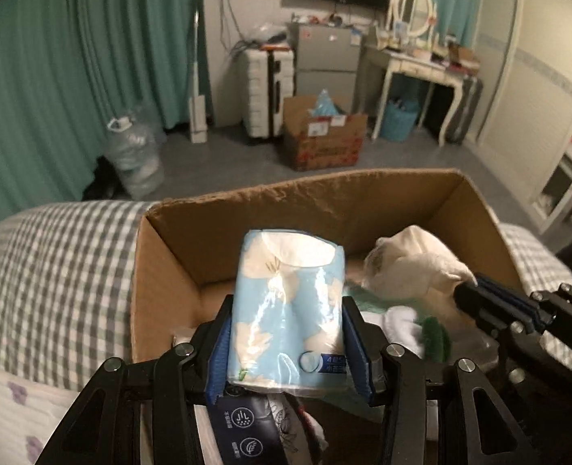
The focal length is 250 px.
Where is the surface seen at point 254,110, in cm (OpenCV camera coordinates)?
(-19.5, -75.2, 141.0)

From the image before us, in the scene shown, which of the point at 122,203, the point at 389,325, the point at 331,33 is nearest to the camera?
the point at 389,325

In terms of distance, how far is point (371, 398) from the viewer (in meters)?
0.060

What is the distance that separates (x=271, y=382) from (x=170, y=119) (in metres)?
2.077

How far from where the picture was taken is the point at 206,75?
4.935 ft

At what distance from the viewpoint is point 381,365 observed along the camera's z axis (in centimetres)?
6.8

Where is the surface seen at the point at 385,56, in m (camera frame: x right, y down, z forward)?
(0.659, -1.182, 1.275)

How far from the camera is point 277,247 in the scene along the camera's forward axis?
11.6cm

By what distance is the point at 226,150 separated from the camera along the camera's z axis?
1599mm

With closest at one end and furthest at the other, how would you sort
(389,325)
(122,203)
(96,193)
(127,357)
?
(389,325) → (127,357) → (122,203) → (96,193)

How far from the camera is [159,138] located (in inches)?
64.19

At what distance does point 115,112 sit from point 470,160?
3027 mm

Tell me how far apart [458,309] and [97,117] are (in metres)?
2.199

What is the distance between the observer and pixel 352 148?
4.513 feet

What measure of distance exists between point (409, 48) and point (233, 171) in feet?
5.145

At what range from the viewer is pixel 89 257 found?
20.8 centimetres

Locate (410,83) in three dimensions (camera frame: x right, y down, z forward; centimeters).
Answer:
(106.6, -128.5, 167.9)

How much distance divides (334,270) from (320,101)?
1.370m

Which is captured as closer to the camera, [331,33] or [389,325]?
[389,325]

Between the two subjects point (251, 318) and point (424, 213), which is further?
point (424, 213)

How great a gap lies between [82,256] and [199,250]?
0.175 meters

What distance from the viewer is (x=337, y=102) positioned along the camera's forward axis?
150.9 cm

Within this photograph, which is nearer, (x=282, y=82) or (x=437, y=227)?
(x=437, y=227)
